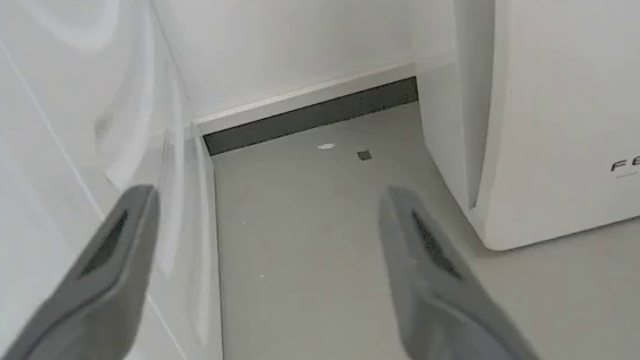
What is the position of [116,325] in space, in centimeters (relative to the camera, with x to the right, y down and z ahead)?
(-3.1, 2.2, 8.2)

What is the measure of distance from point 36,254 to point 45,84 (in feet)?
0.323

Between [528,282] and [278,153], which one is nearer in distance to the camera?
[528,282]

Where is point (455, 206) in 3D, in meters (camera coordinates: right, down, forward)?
(0.164, 0.033, 0.701)

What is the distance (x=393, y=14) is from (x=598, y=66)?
0.360m

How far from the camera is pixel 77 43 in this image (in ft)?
1.236

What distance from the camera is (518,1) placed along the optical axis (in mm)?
421

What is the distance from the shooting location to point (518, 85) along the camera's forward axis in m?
0.470

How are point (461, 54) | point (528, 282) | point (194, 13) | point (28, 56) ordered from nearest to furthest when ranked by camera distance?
point (28, 56) → point (461, 54) → point (528, 282) → point (194, 13)

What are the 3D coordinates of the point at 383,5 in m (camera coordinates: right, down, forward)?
(0.085, -0.240, 0.769)

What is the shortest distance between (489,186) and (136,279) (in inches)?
19.84

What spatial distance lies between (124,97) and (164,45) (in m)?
0.281

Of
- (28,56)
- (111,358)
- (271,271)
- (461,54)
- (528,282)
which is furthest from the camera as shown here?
(271,271)

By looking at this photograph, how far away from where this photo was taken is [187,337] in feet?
1.501

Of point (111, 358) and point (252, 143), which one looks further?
point (252, 143)

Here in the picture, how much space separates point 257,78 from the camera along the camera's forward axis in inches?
31.80

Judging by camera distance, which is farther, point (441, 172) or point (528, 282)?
point (441, 172)

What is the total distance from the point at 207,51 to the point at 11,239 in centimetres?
53.9

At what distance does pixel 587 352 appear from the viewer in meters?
0.528

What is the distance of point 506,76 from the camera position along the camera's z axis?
0.463 metres

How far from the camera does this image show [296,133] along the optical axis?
88.2cm

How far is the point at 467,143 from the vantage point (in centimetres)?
56.7

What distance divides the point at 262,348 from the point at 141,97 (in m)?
0.291
